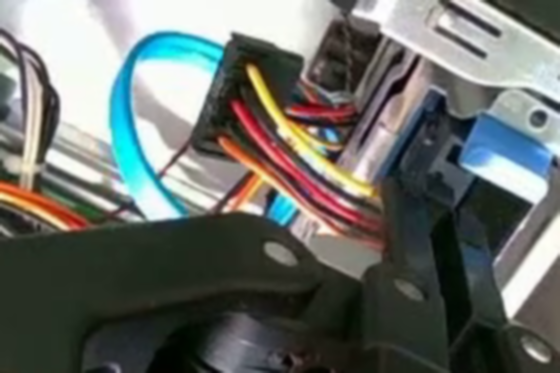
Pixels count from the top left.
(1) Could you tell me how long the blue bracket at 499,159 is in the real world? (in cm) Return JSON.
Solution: {"result_cm": 1.6}
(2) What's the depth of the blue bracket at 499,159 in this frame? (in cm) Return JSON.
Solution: {"result_cm": 15.3}
